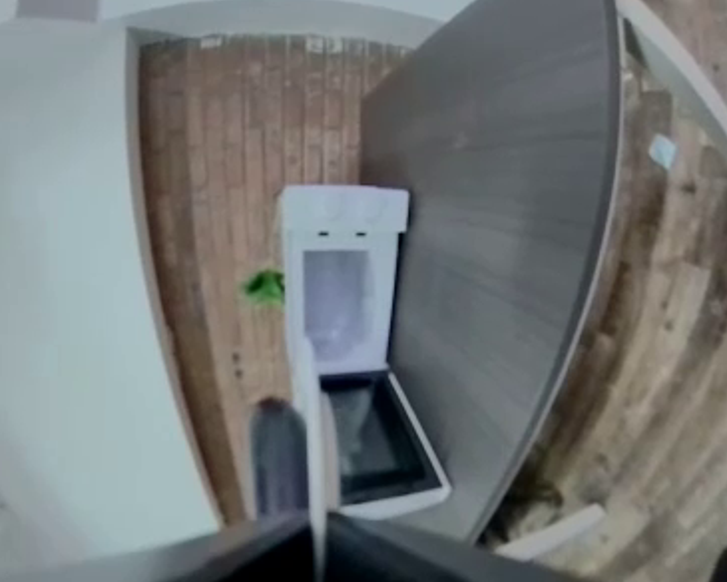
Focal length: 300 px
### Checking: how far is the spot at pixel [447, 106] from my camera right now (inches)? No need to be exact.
19 in

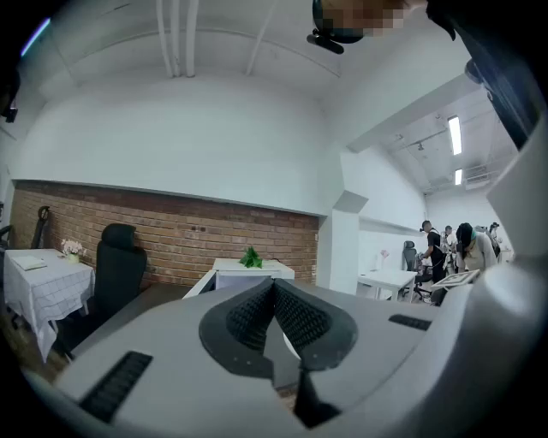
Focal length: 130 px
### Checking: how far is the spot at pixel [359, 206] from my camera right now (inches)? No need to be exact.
48 in

